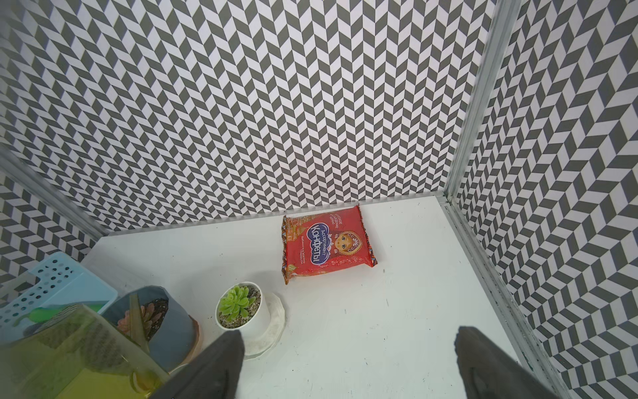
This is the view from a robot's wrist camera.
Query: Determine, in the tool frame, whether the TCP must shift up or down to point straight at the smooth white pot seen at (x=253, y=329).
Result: Down.
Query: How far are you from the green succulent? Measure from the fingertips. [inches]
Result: 15.7 in.
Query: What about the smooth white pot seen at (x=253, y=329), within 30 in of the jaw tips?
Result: Yes.
